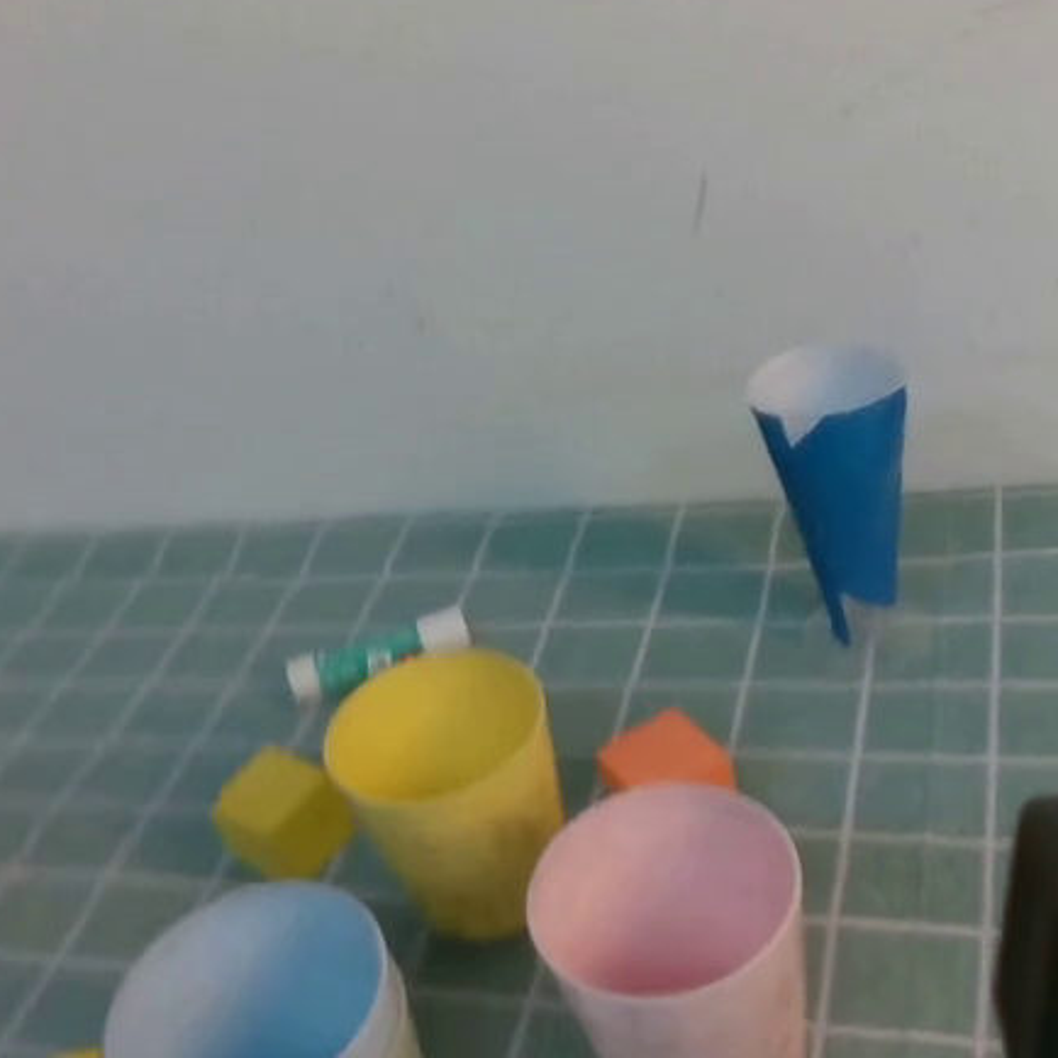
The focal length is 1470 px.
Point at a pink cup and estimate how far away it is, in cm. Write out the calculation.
Pixel: (666, 910)
Edge pixels: (530, 920), (800, 920)
Apparent size = 800 - 530 = 270 px
Physical size ≈ 7.9 cm
Depth = focal length * physical size / apparent size = 1470 * 7.9 / 270 = 43.0 cm
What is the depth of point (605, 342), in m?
0.683
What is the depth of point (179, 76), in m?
0.654
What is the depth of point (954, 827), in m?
0.526
